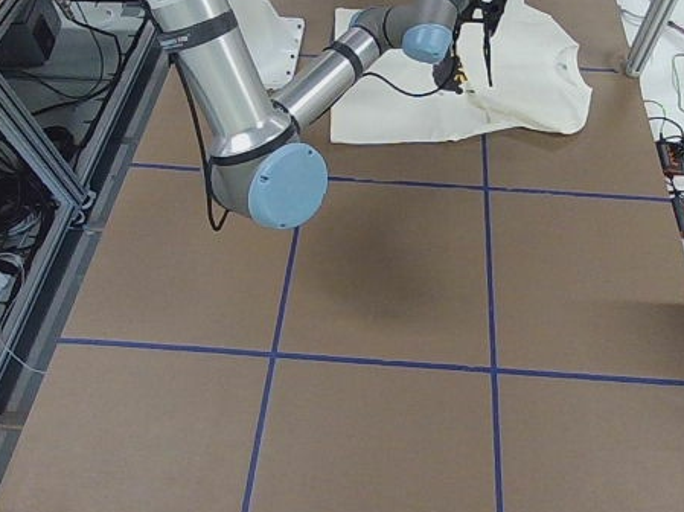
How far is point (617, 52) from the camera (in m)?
1.483
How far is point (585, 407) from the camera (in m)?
0.971
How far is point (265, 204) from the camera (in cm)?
70.7
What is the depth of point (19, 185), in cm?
205.2
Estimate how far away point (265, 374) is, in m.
1.003
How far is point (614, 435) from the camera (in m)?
0.945
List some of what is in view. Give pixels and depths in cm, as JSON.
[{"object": "black power adapter box", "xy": [29, 43], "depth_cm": 242.8}, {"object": "black orange connector module", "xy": [672, 156], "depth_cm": 137.9}, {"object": "black aluminium frame rail", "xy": [113, 75], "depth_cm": 245.4}]
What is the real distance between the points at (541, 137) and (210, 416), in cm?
91.5
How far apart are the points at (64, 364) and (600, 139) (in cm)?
120.9
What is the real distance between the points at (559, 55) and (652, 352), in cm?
80.1
